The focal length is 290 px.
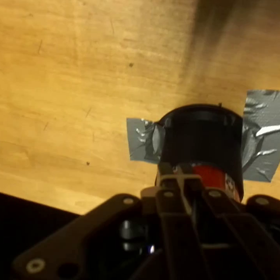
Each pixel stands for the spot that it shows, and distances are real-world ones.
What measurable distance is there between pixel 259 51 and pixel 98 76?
14.9 cm

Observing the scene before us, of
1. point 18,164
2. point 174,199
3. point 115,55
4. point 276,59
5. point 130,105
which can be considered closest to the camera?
point 174,199

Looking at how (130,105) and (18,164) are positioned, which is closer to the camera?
(130,105)

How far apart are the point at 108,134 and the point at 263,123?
6.72 inches

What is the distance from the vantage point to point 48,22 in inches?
10.23

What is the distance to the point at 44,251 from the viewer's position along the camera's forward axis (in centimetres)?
8.1

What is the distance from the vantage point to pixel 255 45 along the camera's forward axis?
23.9 centimetres

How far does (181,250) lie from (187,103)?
8.93 inches

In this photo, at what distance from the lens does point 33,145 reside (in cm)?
40.3

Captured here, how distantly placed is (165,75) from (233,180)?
0.375 ft

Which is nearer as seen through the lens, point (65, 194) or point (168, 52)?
point (168, 52)

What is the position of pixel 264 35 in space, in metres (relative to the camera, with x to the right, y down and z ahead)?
(0.097, -0.082, 0.232)

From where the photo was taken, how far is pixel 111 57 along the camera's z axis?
0.27 metres

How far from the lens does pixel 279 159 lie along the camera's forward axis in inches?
12.61

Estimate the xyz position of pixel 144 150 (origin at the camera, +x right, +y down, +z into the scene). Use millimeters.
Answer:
(5, 14, 357)

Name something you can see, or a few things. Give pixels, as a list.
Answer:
- pale rubber band (172, 176)

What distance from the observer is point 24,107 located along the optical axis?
0.35 meters

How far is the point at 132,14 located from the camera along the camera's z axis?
0.788ft
